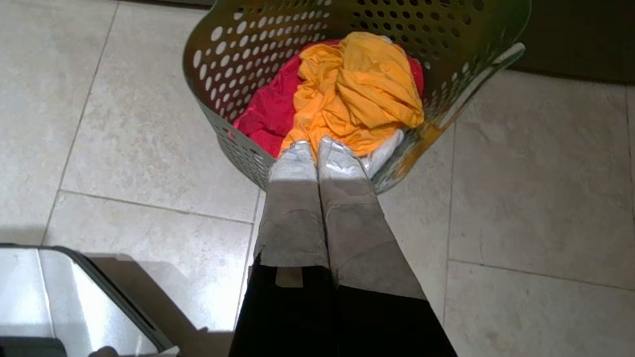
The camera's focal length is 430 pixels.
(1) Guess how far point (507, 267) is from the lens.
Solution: 30.5 inches.
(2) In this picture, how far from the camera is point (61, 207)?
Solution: 27.1 inches.
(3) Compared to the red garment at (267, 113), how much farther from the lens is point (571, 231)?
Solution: 5.4 inches.
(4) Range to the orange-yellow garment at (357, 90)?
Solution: 24.6 inches.
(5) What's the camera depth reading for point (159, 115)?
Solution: 29.6 inches.
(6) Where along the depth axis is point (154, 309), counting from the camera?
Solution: 26.2 inches.
